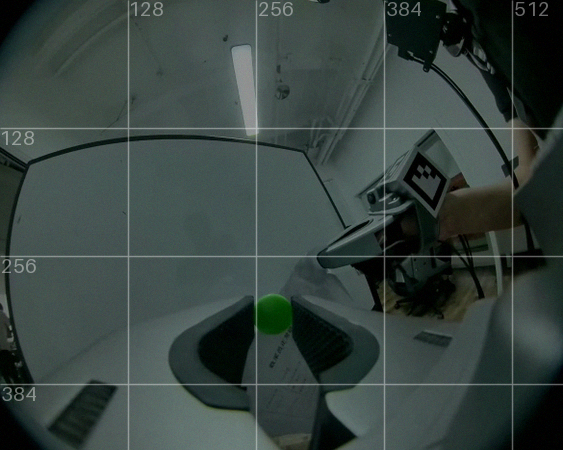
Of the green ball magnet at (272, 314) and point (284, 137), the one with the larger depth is point (284, 137).
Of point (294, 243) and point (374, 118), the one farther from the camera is point (374, 118).
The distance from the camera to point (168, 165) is 31.5 centimeters.
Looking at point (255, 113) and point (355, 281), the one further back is point (255, 113).
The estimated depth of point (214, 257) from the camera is 29.7 centimeters.
